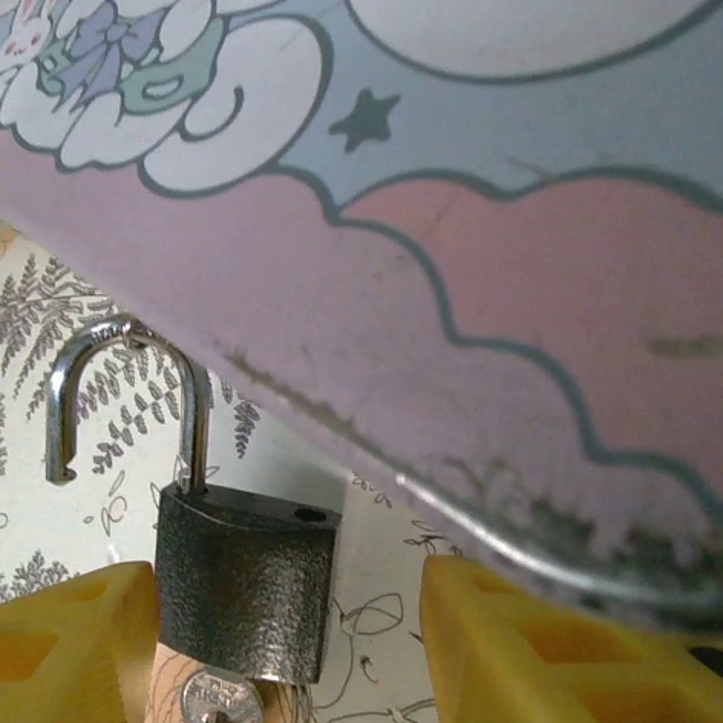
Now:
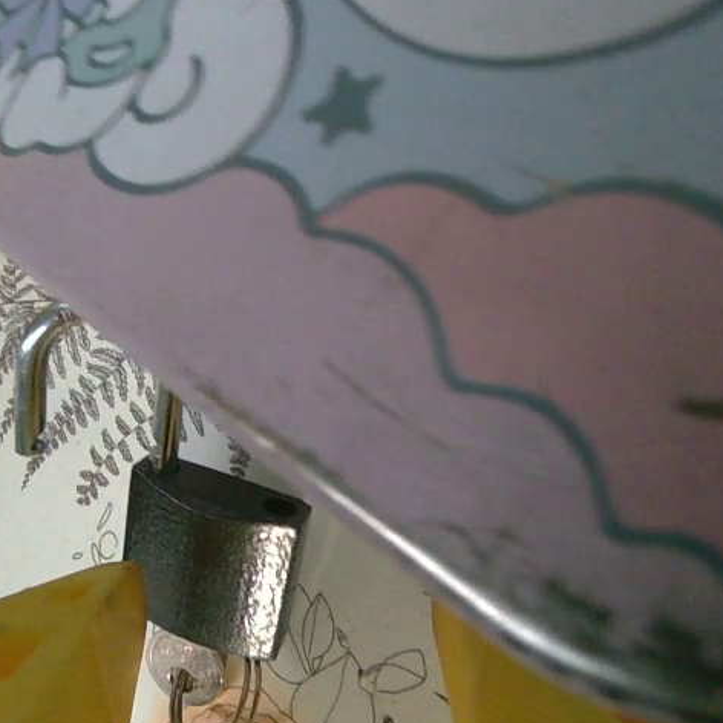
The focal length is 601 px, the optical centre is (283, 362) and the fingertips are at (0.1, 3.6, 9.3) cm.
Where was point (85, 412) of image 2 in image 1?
[107, 391]
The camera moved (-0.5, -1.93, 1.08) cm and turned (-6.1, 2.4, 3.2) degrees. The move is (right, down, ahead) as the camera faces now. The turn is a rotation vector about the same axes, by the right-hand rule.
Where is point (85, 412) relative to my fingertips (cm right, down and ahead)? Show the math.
Match in image 1: (107, 391)
Lens distortion: small
With the camera's turn undone = (107, 391) rotated by (6.1, -2.4, -3.2) degrees = (79, 338)
Parallax in y = 338 - 412 = -74 px
Pixels from centre = 338 - 362 = -24 px
Depth = (focal length * move down - pixels from centre * move ahead) / parallax = (601 * (-1.93) - (-24) * 1.08) / (-74) = (-1159.93 - (-25.92)) / (-74) = -1134.01 / (-74) = 15.3 cm
Right of the camera = (x - centre x) * depth / focal length = (85 - 283) * 15.3 / 601 = -5.0 cm
Down from the camera = (y - centre y) * depth / focal length = (412 - 362) * 15.3 / 601 = 1.3 cm
From the fingertips = (right, down, depth) - fingertips = (-5.0, 1.3, 15.3) - (0.1, 3.6, 9.3) = (-5.1, -2.3, 6.0) cm
Between the fingers? no
